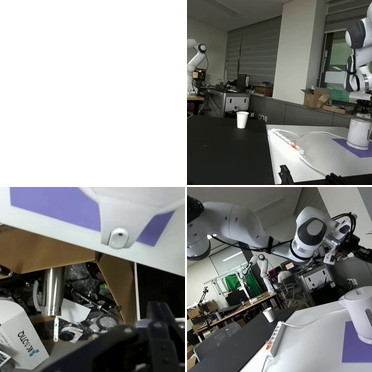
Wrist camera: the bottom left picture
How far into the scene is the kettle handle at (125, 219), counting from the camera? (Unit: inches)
About 7.0 in.
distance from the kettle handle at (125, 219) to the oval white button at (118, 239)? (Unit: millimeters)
~26 mm
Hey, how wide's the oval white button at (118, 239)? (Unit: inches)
My estimate is 0.7 in.
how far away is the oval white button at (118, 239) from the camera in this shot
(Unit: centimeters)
Close to 20.1 cm.
